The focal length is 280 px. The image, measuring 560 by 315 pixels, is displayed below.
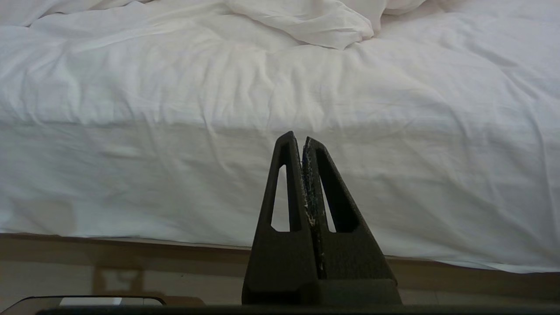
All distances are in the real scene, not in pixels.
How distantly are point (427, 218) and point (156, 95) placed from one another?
0.371 m

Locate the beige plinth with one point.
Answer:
[131,249]

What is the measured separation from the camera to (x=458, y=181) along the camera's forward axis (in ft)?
1.087

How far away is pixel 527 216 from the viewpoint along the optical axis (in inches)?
13.31

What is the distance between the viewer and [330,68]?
1.104ft

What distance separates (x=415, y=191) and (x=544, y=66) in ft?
0.714

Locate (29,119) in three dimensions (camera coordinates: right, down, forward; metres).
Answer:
(-0.316, -0.050, 0.356)

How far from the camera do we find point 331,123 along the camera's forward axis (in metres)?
0.310

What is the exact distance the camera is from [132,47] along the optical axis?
0.379 metres

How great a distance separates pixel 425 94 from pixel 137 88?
1.097 ft

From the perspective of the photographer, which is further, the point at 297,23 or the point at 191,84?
the point at 297,23

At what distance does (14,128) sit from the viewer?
365mm

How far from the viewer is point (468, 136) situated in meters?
0.309

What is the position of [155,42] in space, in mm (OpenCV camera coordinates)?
(-173, -163, 392)

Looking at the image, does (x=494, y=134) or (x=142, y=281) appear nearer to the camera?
(x=494, y=134)

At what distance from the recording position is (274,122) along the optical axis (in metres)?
0.317

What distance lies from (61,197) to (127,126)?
0.195 m

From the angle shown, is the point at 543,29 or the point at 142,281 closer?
the point at 543,29
